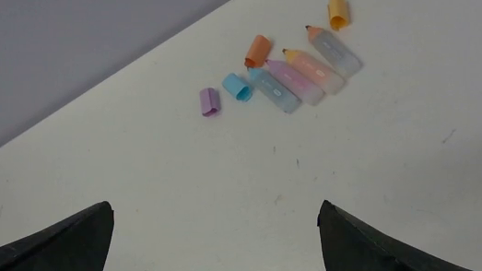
Which piece, right or left, would the purple cap at (210, 96) land in if the picture were sliced top to bottom at a point between the pink pen at (298, 84) and the purple cap at (210, 96)?
left
After trading the spots of the pink pen at (298, 84) and the purple cap at (210, 96), which way would the purple cap at (210, 96) have moved in the picture, left or right?
right
If the gripper closed right now aiming at the orange cap at (259, 50), on which side of the orange cap at (259, 50), from the camera's view, would the gripper close, left or right?
left
